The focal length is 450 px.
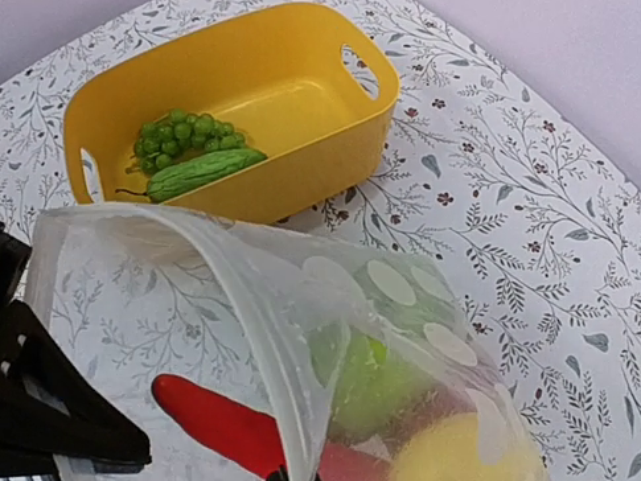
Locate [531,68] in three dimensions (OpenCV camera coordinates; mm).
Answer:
(289, -234, 538)

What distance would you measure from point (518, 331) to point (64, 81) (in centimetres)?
70.4

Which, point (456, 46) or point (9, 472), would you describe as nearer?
point (9, 472)

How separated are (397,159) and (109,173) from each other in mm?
319

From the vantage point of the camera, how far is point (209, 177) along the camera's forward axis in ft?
1.436

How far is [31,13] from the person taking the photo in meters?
0.602

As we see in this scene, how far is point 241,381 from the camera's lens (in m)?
0.362

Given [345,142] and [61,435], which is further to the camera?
[345,142]

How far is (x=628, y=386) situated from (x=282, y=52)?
0.522 m

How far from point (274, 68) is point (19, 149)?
0.379 m

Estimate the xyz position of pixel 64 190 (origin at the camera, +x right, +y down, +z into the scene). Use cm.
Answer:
(-31.3, -6.3, 48.9)

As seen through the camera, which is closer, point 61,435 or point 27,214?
point 61,435

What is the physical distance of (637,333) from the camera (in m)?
0.381

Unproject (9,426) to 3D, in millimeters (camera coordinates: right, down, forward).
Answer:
(-97, 58, 109)

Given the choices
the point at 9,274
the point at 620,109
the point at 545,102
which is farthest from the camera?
the point at 545,102

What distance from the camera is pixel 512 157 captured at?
0.486 meters

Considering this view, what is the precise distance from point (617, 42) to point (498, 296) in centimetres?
32.3

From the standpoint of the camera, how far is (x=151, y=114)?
483 millimetres

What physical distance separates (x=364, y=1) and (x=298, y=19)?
239 millimetres

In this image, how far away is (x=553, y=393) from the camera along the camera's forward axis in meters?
0.361

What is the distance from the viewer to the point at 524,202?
1.499 feet

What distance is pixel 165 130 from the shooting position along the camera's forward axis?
0.457 metres

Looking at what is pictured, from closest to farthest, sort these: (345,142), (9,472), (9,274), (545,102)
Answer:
1. (9,472)
2. (9,274)
3. (345,142)
4. (545,102)
